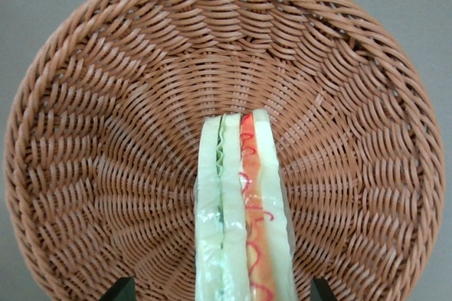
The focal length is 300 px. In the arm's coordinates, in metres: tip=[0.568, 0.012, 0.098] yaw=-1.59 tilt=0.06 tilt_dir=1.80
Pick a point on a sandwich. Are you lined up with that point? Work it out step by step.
Sandwich: pixel (241, 245)
Where the gripper would land: (225, 283)
Error right in the picture ~ 0.010 m
Error up in the picture ~ 0.023 m
Picture right, in the arm's axes = (cos(yaw), sin(yaw)) = (cos(-1.59), sin(-1.59)) = (-0.019, -1.000)
Picture up, in the arm's axes = (-sin(yaw), cos(yaw)) = (1.000, -0.019)
Move = error right * picture right + error up * picture up = 0.010 * (-0.019, -1.000) + 0.023 * (1.000, -0.019) = (0.023, -0.010) m
Goal = tip + move = (0.568, 0.012) + (0.023, -0.010) = (0.591, 0.002) m
Distance to move = sqrt(0.023**2 + (-0.010)**2) = 0.025 m
Lined up (within 0.02 m)? 0.025 >= 0.02, so no
